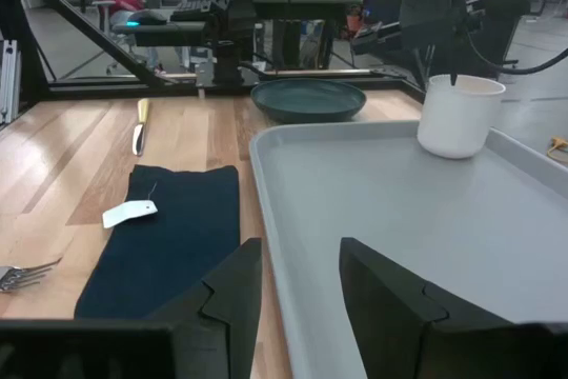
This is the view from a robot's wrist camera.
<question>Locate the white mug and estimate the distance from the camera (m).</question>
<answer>(460,114), 0.41m</answer>
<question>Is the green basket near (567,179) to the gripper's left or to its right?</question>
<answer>not in frame</answer>
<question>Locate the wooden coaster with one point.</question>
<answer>no wooden coaster visible</answer>
